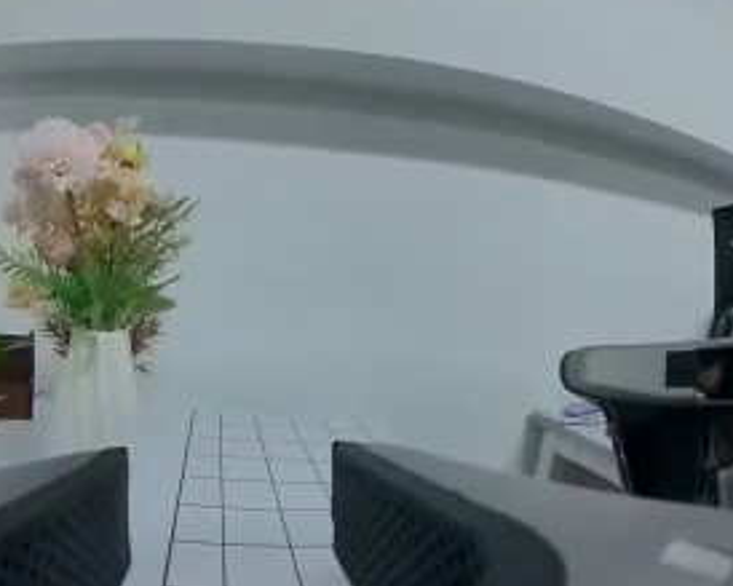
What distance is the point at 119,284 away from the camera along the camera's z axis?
0.263m

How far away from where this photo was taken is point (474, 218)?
3.143ft

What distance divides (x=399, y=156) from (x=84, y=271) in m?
0.774

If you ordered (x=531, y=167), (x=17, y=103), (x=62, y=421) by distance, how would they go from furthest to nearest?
(x=531, y=167) → (x=17, y=103) → (x=62, y=421)

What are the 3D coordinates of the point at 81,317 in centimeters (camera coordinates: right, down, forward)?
(-20.9, 2.2, 25.1)

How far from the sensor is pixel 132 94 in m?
0.726

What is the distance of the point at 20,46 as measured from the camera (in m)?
0.527

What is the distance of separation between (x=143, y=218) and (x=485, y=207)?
835 mm

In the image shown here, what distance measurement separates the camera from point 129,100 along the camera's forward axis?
72.5cm

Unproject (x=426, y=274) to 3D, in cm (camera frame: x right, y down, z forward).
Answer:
(13.4, -4.1, 92.8)

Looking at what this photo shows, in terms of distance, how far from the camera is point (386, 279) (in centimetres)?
90.1

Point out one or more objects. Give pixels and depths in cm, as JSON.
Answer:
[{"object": "small dark pot", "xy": [1, 370], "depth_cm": 45.0}, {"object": "flowers", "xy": [92, 223], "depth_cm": 25.0}]

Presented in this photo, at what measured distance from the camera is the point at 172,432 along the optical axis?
576 mm

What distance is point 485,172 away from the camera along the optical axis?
964 mm

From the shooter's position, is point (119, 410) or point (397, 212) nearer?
point (119, 410)

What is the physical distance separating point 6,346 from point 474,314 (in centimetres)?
94.8

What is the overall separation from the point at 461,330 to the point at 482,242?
20.8cm

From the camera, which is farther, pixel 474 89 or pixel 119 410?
pixel 474 89
